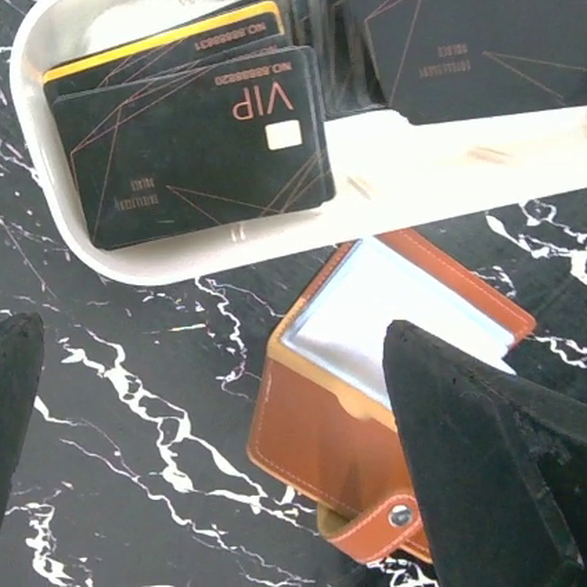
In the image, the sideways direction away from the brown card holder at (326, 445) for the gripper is left.
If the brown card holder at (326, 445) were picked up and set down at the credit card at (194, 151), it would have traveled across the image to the left.
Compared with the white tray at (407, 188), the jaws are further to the left in the image.
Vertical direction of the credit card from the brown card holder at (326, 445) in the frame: up
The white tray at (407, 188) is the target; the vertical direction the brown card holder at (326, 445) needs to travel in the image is up.
